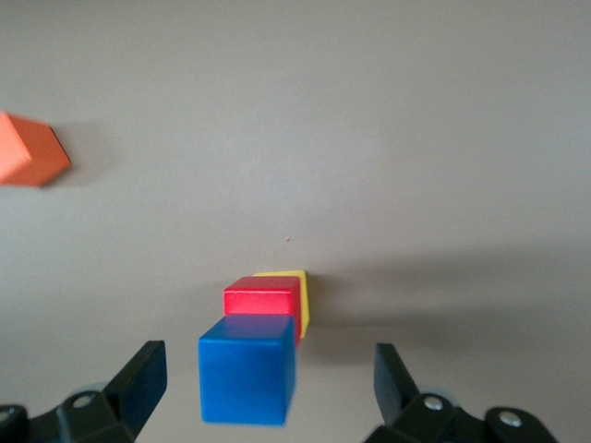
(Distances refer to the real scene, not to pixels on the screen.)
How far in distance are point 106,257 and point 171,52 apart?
0.217 m

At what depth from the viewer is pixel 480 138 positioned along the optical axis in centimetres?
31.2

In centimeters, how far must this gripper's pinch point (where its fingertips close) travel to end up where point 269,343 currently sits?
3.5

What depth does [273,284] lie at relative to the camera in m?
0.258

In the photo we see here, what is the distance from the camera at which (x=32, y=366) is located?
1.268ft

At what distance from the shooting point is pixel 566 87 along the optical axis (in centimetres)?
30.1

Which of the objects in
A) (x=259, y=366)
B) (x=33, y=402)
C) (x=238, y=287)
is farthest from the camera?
(x=33, y=402)

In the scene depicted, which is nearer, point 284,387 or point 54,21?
point 284,387

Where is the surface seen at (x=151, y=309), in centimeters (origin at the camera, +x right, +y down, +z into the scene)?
(-14.9, 8.9, 36.3)

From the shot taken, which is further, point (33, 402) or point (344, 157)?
point (33, 402)

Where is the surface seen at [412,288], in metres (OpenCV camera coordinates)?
(0.105, 0.060, 0.326)

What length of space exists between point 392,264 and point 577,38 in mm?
245

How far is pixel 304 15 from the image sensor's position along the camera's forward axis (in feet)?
1.077

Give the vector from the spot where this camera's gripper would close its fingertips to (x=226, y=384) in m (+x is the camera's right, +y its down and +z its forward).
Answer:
(-0.029, 0.031, 0.037)

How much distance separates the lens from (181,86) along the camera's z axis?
348 millimetres

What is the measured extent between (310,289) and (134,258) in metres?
0.183

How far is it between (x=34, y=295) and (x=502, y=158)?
48.8 centimetres

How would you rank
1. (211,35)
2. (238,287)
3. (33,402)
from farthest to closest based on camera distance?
1. (33,402)
2. (211,35)
3. (238,287)

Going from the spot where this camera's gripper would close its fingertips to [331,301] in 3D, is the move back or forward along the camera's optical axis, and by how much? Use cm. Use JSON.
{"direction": "forward", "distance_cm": 17.3}

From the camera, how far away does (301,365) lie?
34.4cm

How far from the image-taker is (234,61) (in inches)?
13.38

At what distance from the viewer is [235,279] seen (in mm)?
349

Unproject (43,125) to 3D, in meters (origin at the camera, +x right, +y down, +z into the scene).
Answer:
(-0.258, -0.100, 0.359)

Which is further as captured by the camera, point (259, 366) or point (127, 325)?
point (127, 325)

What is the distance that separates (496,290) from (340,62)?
249 millimetres

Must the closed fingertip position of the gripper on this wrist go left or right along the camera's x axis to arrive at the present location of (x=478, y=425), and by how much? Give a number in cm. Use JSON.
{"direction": "right", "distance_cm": 6.3}

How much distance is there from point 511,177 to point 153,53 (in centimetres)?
35.5
